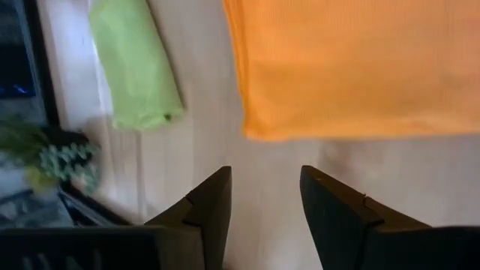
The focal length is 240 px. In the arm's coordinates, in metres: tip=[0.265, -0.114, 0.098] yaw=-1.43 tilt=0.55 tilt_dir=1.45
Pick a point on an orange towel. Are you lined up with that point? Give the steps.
Orange towel: at (358, 67)
Spot straight below the gripper: (320, 137)
Offset right in the picture ≈ 0.024 m
Offset up in the picture ≈ 0.053 m
Picture right, in the arm's axes = (cos(yaw), sin(yaw)) = (cos(-1.43), sin(-1.43)) = (0.140, -0.990)
Picture up, in the arm's axes = (-sin(yaw), cos(yaw)) = (0.990, 0.140)
Move = offset right * picture right + offset up * picture up = 0.024 * (0.140, -0.990) + 0.053 * (0.990, 0.140) = (0.056, -0.016) m
Goal = tip + move = (0.265, -0.114) + (0.056, -0.016) = (0.321, -0.130) m
Length of the move = sqrt(0.056^2 + (-0.016)^2) = 0.058 m
Lined up (within 0.02 m)? 0.058 >= 0.02, so no
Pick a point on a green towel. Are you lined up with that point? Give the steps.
Green towel: at (145, 98)
Spot straight below the gripper: (320, 137)
Offset right in the picture ≈ -0.190 m
Offset up in the picture ≈ 0.026 m
Picture right, in the arm's axes = (cos(yaw), sin(yaw)) = (cos(-1.43), sin(-1.43)) = (0.140, -0.990)
Picture up, in the arm's axes = (-sin(yaw), cos(yaw)) = (0.990, 0.140)
Move = offset right * picture right + offset up * picture up = -0.190 * (0.140, -0.990) + 0.026 * (0.990, 0.140) = (-0.001, 0.192) m
Goal = tip + move = (0.265, -0.114) + (-0.001, 0.192) = (0.264, 0.078) m
Length of the move = sqrt((-0.001)^2 + 0.192^2) = 0.192 m
Lined up (within 0.02 m)? 0.192 >= 0.02, so no
